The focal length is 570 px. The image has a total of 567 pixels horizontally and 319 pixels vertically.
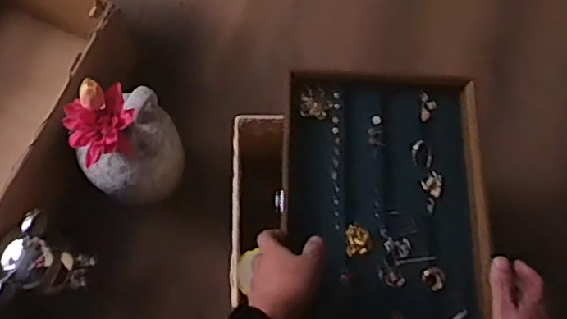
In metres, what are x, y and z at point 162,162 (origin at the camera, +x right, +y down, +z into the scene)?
(-0.187, 0.005, 0.865)

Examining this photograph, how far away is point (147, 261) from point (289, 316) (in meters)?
0.54

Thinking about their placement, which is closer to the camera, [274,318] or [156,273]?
[274,318]

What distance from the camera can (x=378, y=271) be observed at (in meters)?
0.74

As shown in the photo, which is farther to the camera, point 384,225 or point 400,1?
point 400,1

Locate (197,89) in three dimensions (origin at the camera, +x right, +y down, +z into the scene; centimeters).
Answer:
(-17.2, -13.8, 110.4)

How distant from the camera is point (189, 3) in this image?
1.15 m

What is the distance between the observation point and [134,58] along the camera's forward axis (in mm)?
1021

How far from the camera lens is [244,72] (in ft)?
3.73

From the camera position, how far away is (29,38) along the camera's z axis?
101.2 centimetres

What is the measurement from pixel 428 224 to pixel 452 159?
0.292 feet

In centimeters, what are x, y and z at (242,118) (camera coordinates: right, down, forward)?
(-6.0, -5.8, 80.0)

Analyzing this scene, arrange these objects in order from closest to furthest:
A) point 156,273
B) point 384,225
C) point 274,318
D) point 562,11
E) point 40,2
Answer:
point 274,318
point 384,225
point 40,2
point 156,273
point 562,11

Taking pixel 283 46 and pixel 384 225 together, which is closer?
pixel 384 225

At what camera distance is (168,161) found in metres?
0.88

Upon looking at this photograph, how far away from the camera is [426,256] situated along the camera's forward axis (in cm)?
75.7

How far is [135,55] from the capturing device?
1.03 meters

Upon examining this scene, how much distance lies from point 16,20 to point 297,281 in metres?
0.77

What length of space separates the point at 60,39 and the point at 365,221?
65.6 centimetres

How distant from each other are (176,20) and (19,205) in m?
0.51

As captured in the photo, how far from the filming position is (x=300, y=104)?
2.559 feet

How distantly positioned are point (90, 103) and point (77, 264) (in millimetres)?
354

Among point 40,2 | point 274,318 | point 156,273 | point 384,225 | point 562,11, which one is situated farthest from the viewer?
point 562,11
